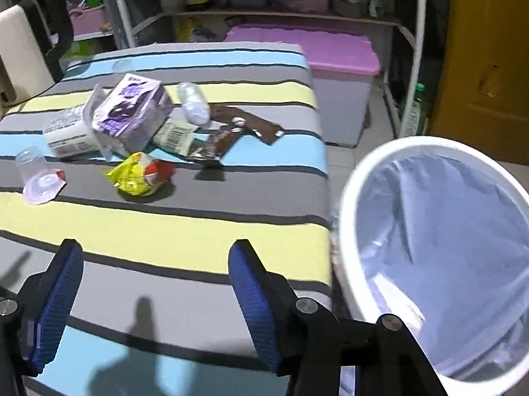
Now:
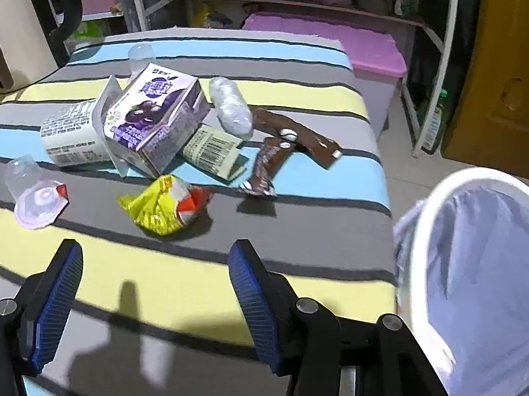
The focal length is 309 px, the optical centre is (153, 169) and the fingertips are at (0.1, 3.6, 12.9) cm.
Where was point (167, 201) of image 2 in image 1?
[137, 169]
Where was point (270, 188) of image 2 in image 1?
[216, 158]
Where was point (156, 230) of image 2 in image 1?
[130, 192]
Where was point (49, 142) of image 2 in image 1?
[50, 137]
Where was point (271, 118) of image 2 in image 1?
[226, 111]
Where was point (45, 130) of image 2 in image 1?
[46, 128]
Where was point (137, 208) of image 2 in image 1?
[116, 176]
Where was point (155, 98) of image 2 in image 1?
[130, 99]
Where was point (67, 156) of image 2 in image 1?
[64, 147]
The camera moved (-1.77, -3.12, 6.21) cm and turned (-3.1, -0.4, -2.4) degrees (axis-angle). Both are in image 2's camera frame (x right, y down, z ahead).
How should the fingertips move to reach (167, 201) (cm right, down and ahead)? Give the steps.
Match in image 1: (137, 169)
Lens distortion: small
Corrected for the turn = (137, 169) rotated by (3.1, 0.4, 2.4) degrees = (140, 152)
Parallax in y = 152 - 201 = -49 px
Pixels from centre = 152 - 169 = -17 px
Depth = (focal length * move down - pixels from centre * move ahead) / parallax = (309 * (-3.12) - (-17) * 6.21) / (-49) = (-964.08 - (-105.57)) / (-49) = -858.51 / (-49) = 17.5 cm
Right of the camera = (x - centre x) * depth / focal length = (167 - 153) * 17.5 / 309 = 0.8 cm
Down from the camera = (y - centre y) * depth / focal length = (201 - 169) * 17.5 / 309 = 1.8 cm
Offset = (right, down, depth) - fingertips = (0.8, 1.8, 17.5) - (0.1, 3.6, 12.9) = (0.7, -1.8, 4.6) cm
Would the fingertips close on that exact spot? no
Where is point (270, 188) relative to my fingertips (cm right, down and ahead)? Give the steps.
Match in image 1: (216, 158)
Lens distortion: too large to triangulate
Estimated depth ≈ 17.2 cm
Right of the camera ≈ 6.9 cm
Down from the camera ≈ 1.1 cm
Offset = (right, down, depth) - fingertips = (6.9, 1.1, 17.2) - (0.1, 3.6, 12.9) = (6.8, -2.5, 4.3) cm
Would the fingertips close on that exact spot? no
